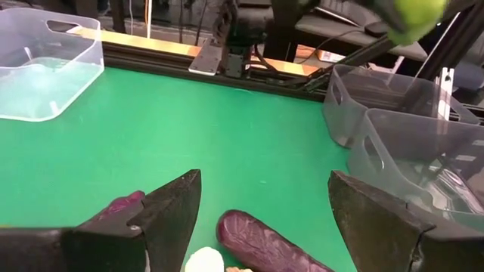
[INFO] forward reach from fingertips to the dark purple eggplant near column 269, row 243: 2.6 inches
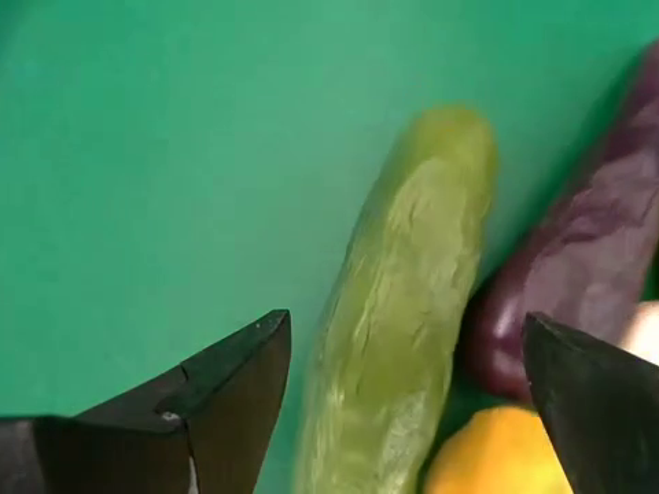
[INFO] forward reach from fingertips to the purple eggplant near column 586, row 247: 1.3 inches
